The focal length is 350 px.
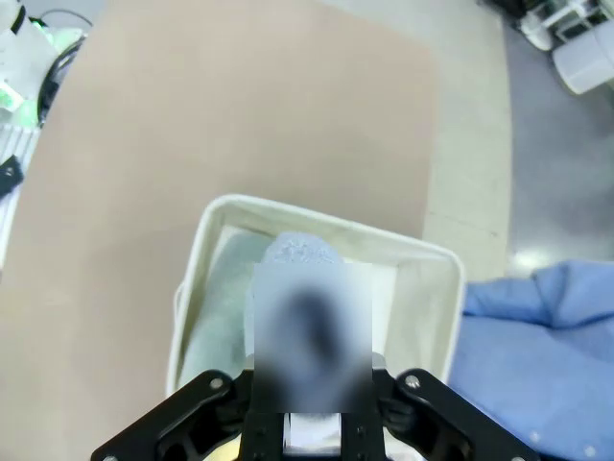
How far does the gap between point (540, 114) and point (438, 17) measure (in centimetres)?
93.0

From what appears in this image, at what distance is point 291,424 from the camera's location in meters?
0.09

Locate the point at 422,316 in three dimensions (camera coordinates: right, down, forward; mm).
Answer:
(142, 97, 411)

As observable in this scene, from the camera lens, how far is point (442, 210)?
153.4 centimetres

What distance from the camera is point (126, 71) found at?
16.73 inches

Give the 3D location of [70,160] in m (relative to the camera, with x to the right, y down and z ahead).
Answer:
(-0.328, -0.107, 0.395)

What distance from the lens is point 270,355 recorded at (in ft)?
0.31

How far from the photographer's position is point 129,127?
42.1cm

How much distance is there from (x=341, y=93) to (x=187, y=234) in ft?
1.01

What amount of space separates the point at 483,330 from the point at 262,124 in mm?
469

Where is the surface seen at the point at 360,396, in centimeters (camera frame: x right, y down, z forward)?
(1.5, 4.4, 9.1)

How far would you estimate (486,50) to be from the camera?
1.78 metres

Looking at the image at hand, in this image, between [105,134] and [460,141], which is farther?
[460,141]

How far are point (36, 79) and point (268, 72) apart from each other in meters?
0.46

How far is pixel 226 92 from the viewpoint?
0.46 meters

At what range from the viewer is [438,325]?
378 mm

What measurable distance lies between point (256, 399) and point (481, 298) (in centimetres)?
58.0

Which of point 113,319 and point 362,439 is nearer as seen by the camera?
point 362,439

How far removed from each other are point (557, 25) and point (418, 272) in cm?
305.3

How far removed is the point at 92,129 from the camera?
0.41m

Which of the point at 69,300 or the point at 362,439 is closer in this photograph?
the point at 362,439

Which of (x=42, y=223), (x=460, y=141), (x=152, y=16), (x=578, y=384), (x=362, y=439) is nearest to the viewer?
(x=362, y=439)

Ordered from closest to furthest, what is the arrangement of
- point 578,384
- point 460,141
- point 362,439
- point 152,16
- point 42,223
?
1. point 362,439
2. point 578,384
3. point 42,223
4. point 152,16
5. point 460,141
